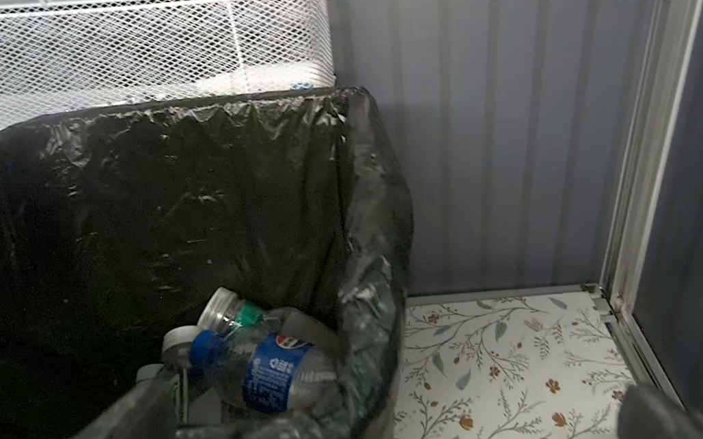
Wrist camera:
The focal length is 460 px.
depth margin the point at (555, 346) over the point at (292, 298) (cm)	11.5
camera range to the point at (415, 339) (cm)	65.5
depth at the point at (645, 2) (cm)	45.9
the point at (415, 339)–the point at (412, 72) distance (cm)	34.2
